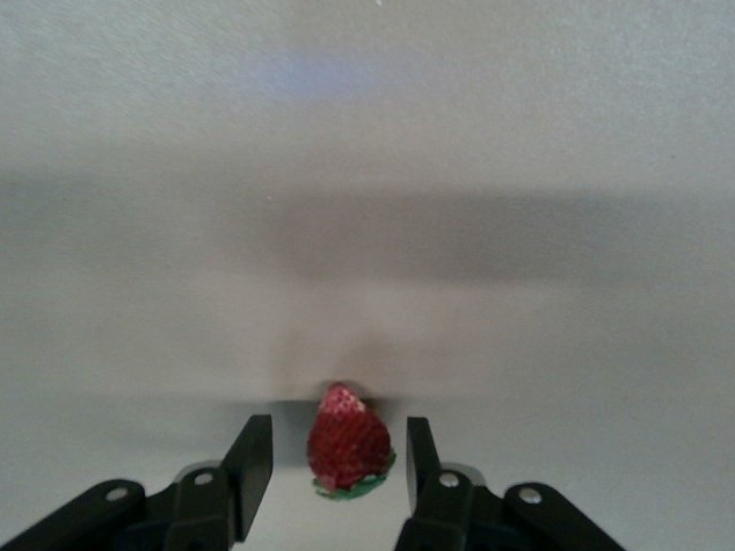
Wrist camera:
**Using depth, how far is point (721, 313) from point (177, 434)? Answer in mm. A rough figure will do.**
204

**is the camera less than 200 millimetres away from point (721, 175)
(Y/N)**
Y

**is point (373, 502) more distant from the lens than point (68, 36)
(Y/N)**
Y

**Which of point (177, 434) or point (354, 181) is the shorter distance from the camera?**
point (354, 181)

